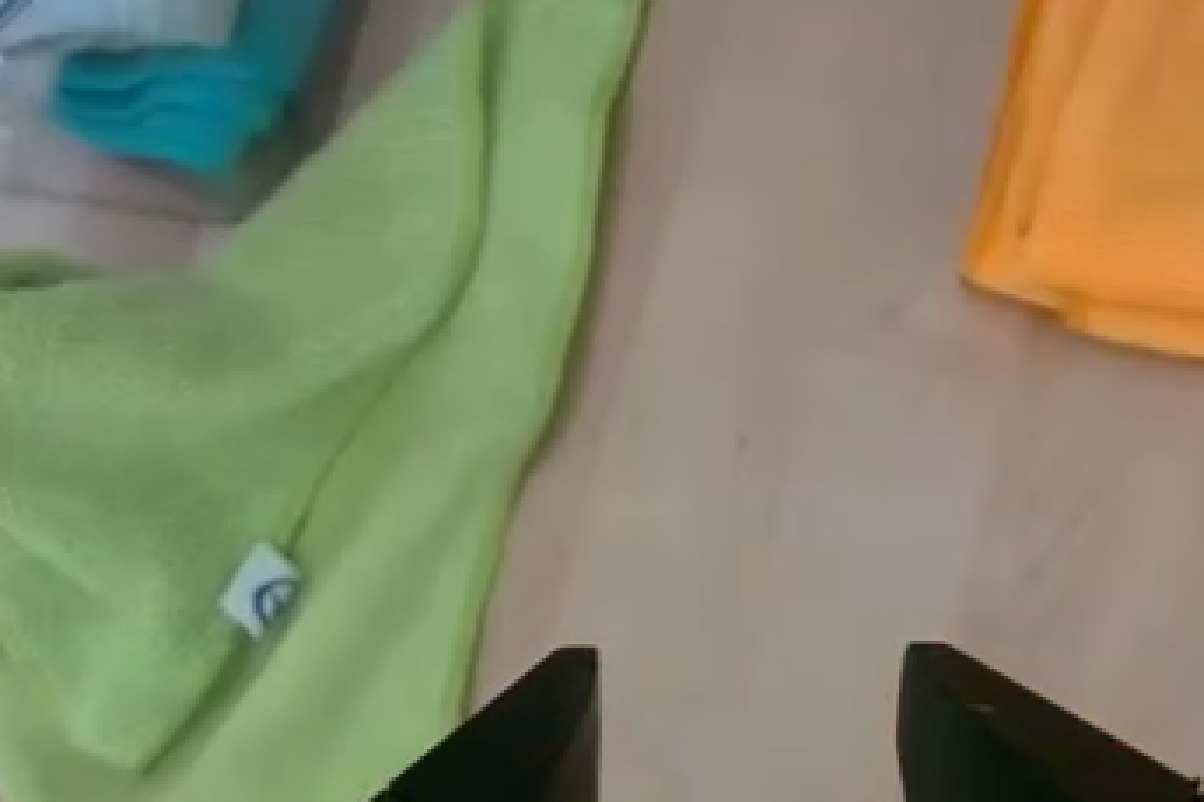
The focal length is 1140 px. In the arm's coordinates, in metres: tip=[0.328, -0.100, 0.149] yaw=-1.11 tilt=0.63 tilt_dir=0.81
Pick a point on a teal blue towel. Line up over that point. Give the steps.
Teal blue towel: at (232, 61)
Going straight down, the gripper lands at: (856, 758)
Error right in the picture ≈ -0.148 m
Error up in the picture ≈ 0.178 m
Picture right, in the arm's axes = (cos(yaw), sin(yaw)) = (cos(-1.11), sin(-1.11)) = (0.445, -0.896)
Picture up, in the arm's axes = (-sin(yaw), cos(yaw)) = (0.896, 0.445)
Move = error right · picture right + error up · picture up = -0.148 · (0.445, -0.896) + 0.178 · (0.896, 0.445) = (0.094, 0.212) m
Goal = tip + move = (0.328, -0.100) + (0.094, 0.212) = (0.422, 0.112) m
Distance to move = √(0.094² + 0.212²) = 0.232 m
Lined up already (within 0.02 m)? 0.232 ≥ 0.02, so no
